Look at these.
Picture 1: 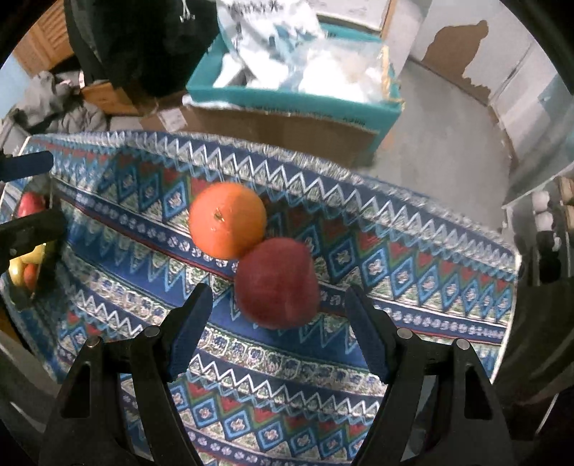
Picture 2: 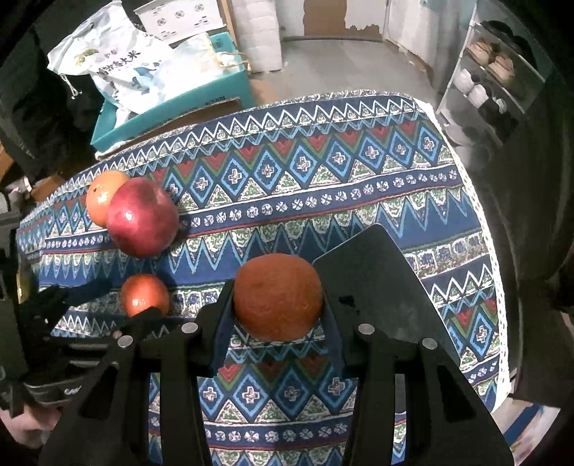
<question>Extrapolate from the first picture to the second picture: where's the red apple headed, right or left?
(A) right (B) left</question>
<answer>B</answer>
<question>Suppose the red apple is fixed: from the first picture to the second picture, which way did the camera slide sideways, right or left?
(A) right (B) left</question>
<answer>A</answer>
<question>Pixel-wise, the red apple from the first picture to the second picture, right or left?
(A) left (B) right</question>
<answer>A</answer>
